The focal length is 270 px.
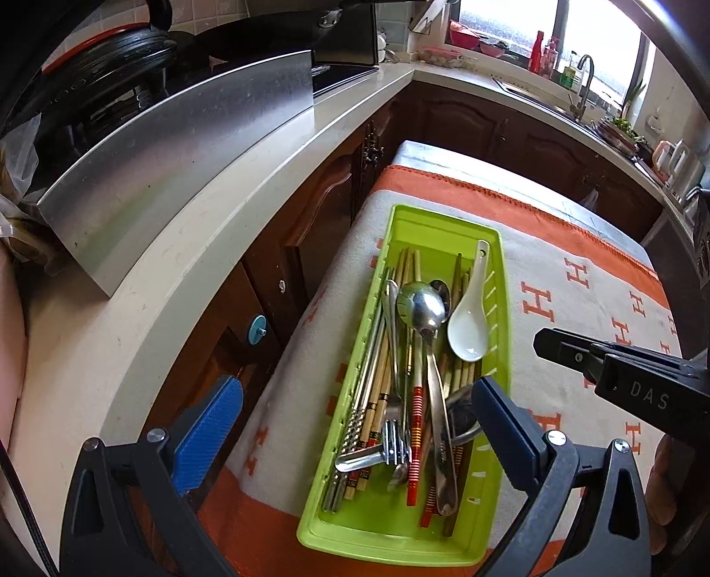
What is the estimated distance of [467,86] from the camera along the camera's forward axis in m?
0.58

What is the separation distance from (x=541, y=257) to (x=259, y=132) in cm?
37.5

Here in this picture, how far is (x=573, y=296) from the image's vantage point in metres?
0.27

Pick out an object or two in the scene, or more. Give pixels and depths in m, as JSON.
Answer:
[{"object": "kitchen counter", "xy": [230, 186], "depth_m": 0.194}, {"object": "fork", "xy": [395, 443], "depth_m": 0.170}, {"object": "large metal spoon", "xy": [426, 310], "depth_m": 0.222}, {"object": "green tray", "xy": [501, 284], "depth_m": 0.221}, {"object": "white ceramic spoon", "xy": [465, 329], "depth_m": 0.220}]

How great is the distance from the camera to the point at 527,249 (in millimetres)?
306

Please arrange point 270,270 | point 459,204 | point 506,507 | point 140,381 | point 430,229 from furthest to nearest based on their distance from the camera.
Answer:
point 459,204 > point 270,270 > point 430,229 > point 506,507 > point 140,381

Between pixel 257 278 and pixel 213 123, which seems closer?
pixel 213 123

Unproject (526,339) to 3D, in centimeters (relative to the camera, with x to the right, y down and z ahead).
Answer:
(17.5, 3.8, 23.5)

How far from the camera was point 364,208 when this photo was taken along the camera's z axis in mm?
336

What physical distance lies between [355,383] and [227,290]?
5.49 inches

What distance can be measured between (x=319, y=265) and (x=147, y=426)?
0.36 m

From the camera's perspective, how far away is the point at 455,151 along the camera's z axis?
0.78 metres

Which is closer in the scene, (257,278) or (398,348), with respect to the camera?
(398,348)

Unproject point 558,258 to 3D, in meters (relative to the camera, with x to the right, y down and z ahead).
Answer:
(0.289, -0.061, 0.303)

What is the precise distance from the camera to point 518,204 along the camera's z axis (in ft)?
1.18

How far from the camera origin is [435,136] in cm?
77.1

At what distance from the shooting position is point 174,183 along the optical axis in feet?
0.53

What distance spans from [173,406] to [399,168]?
0.42 metres
